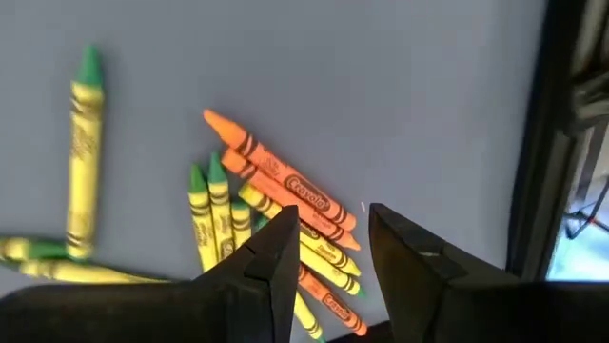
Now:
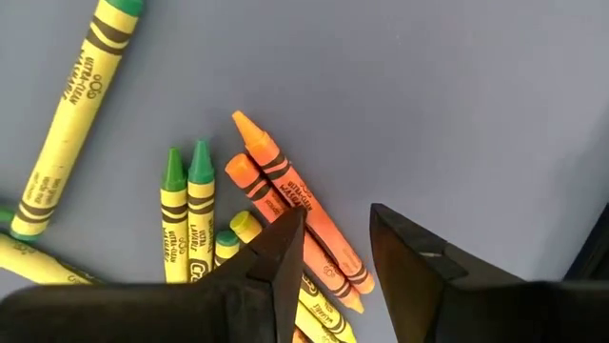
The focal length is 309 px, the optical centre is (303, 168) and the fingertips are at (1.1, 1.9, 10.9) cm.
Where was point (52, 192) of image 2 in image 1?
[86, 222]
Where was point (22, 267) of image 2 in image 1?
[88, 279]
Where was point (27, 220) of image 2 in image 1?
[78, 245]
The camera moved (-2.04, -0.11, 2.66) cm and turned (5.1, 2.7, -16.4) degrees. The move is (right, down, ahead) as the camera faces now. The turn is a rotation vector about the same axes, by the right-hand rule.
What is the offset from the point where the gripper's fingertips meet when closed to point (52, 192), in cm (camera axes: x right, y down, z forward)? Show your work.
In image 1: (86, 222)
Lens distortion: small
With the camera's turn undone = (86, 222) rotated by (-5.1, -2.7, 16.4) degrees = (50, 184)
Shift in y = 184 − 192 = -8 px, too small to triangulate
Depth ≈ 9.2 cm
Right of the camera ≈ -7.6 cm
Down from the camera ≈ 0.8 cm
Offset = (right, down, depth) − fingertips = (-7.6, 0.8, 9.2) − (1.1, 1.9, 10.9) = (-8.7, -1.1, -1.7) cm
Between the fingers? no
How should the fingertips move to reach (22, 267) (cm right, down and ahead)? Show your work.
In image 1: (88, 279)
Lens distortion: small
With the camera's turn undone = (88, 279) rotated by (-5.1, -2.7, 16.4) degrees = (31, 243)
Shift in y = 243 − 267 = -24 px
Pixels from centre = 243 − 168 = 75 px
Depth = (focal length × move down − pixels from centre × move ahead) / shift = (309 × (-0.11) − 75 × 2.66) / (-24) = (-33.99 − 199.5) / (-24) = -233.49 / (-24) = 9.7 cm
Right of the camera ≈ -9.0 cm
Down from the camera ≈ 3.2 cm
Offset = (right, down, depth) − fingertips = (-9.0, 3.2, 9.7) − (1.1, 1.9, 10.9) = (-10.1, 1.3, -1.2) cm
Between the fingers? no
